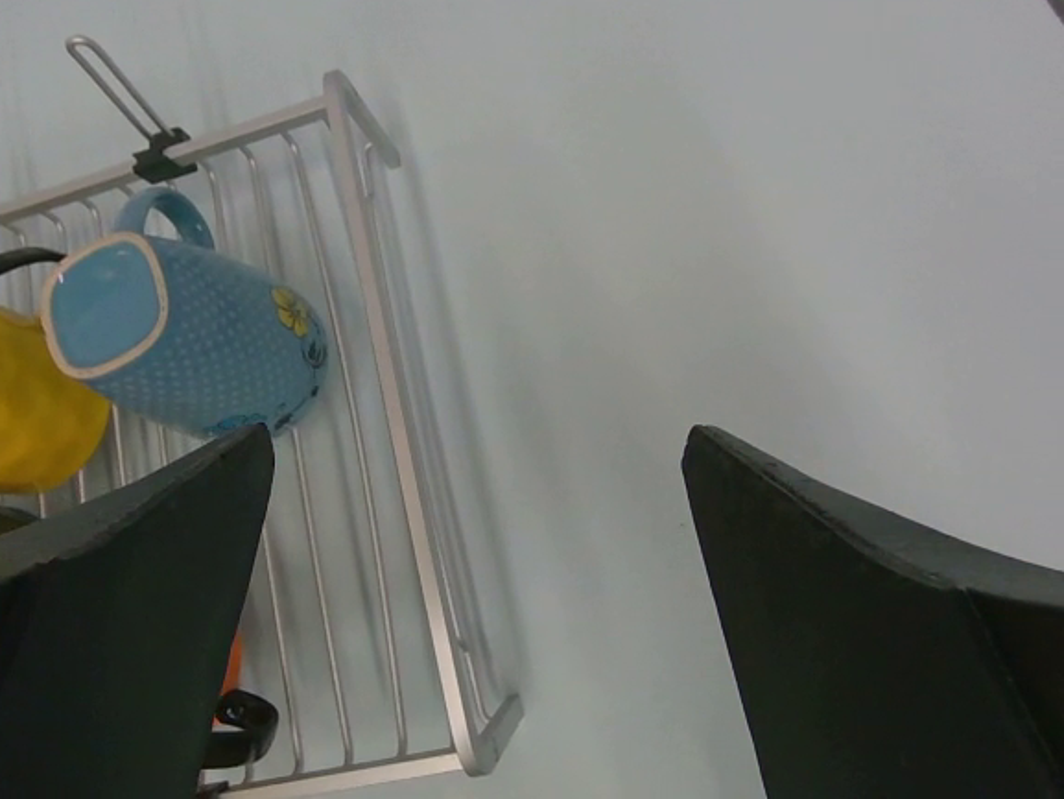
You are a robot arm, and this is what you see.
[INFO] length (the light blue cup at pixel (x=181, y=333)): 0.12 metres.
